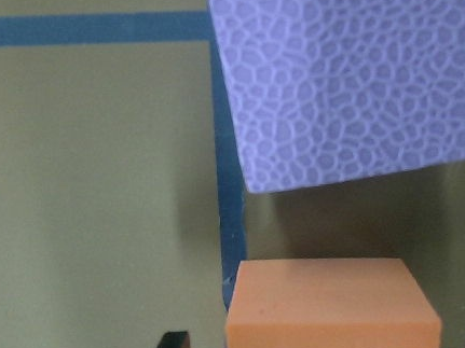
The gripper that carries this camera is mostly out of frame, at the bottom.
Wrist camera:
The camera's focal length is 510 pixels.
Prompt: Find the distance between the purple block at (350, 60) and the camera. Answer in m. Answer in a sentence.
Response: It's roughly 0.116 m from the lens.

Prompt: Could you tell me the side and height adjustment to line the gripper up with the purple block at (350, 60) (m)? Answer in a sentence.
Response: Move 0.002 m right and 0.083 m up.

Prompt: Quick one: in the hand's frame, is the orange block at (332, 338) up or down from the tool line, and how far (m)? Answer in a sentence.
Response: Nudge it 0.011 m up.

